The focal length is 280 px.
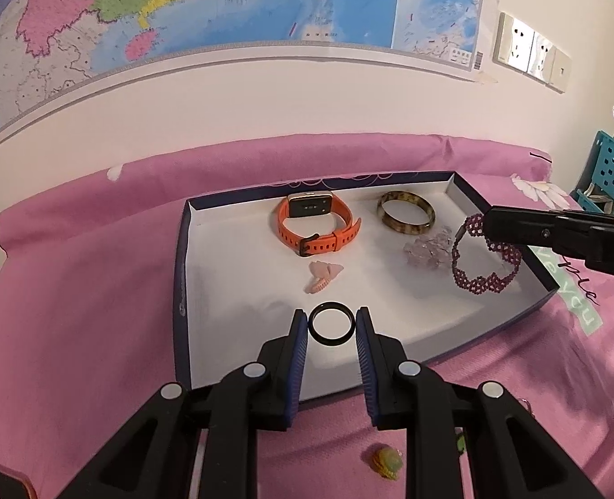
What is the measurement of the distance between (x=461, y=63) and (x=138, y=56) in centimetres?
39.2

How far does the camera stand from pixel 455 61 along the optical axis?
266mm

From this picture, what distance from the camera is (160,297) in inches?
7.56

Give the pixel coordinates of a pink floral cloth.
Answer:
(79, 298)

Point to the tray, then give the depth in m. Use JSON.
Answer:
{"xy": [181, 272], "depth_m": 0.183}

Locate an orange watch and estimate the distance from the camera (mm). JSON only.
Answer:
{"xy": [315, 224], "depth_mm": 253}

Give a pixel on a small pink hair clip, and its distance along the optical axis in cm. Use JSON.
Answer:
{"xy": [323, 276], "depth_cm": 20.9}

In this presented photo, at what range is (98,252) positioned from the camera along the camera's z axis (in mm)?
215

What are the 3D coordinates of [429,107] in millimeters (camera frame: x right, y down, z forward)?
(162, -193, 312)

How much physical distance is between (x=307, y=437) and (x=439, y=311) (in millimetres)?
133

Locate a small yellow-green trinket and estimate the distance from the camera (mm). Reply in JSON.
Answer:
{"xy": [386, 462], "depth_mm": 111}

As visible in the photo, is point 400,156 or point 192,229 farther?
point 400,156

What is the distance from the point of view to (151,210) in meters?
0.244

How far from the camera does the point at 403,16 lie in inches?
8.61

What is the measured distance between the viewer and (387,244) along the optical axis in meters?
0.239

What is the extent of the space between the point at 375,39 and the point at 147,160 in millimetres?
290

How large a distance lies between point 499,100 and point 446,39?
15.5 centimetres

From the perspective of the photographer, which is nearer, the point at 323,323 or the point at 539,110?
the point at 323,323

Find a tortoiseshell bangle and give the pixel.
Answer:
(406, 218)

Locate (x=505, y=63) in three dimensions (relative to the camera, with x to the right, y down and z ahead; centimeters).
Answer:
(29.1, -28.3, 26.4)

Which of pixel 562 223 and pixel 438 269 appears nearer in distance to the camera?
pixel 562 223

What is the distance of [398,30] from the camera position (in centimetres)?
23.1

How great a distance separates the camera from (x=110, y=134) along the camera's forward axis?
0.784ft
